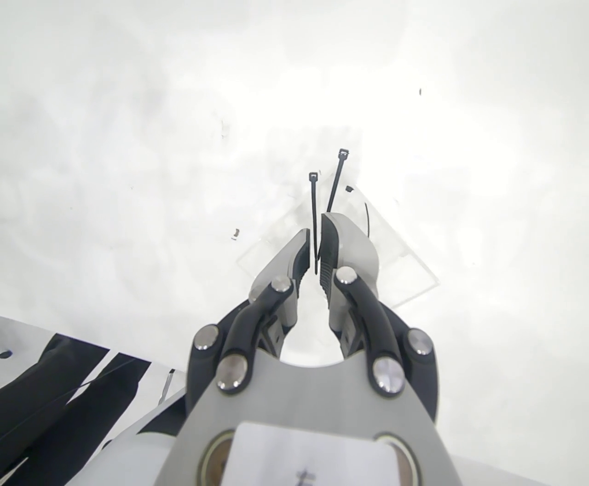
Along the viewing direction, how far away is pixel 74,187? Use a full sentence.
The distance between the camera and pixel 74,187 comes out to 7.3 inches.
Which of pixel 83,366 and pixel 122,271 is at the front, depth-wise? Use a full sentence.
Of pixel 83,366 and pixel 122,271, nearest the camera position is pixel 122,271.
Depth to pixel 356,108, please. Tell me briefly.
The z-distance from the camera to pixel 356,108 is 5.2 inches.
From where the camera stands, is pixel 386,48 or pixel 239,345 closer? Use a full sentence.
Of the two, pixel 386,48 and pixel 239,345, the one nearest the camera is pixel 239,345.
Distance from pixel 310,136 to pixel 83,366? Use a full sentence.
Pixel 310,136 lies at a distance from pixel 83,366 of about 38.6 inches.
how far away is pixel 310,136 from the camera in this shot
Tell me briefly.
The camera is separated from pixel 310,136 by 5.6 inches.
